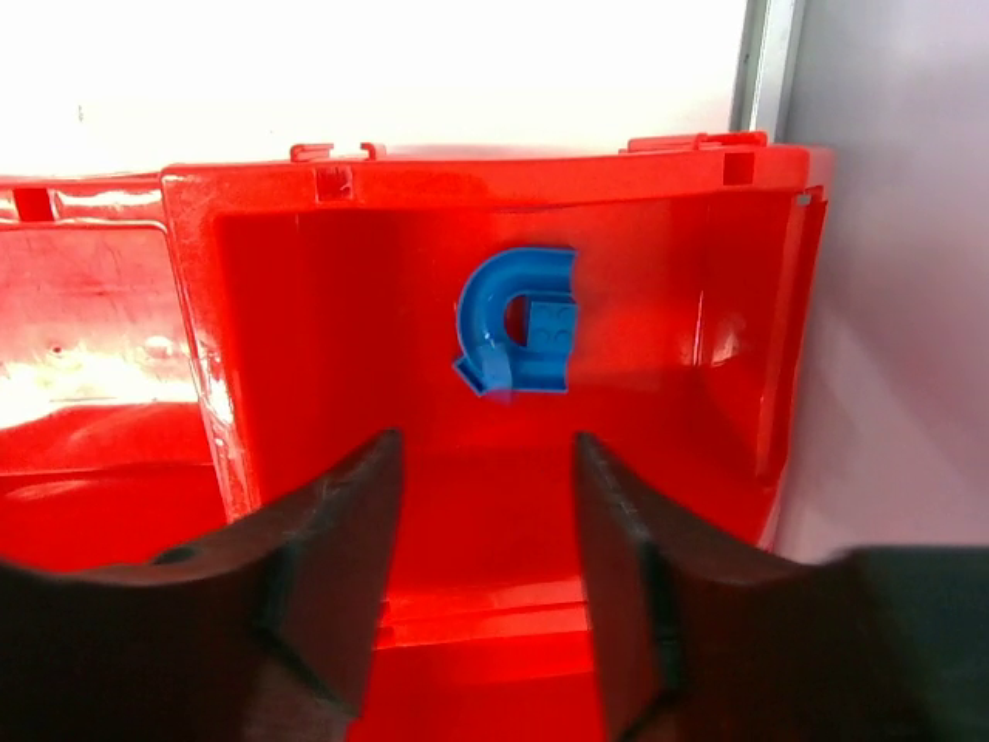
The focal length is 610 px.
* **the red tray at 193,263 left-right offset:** Left 6.0 cm
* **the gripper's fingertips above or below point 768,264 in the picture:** Below
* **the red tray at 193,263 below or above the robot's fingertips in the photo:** Above
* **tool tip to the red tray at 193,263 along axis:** 1.6 cm
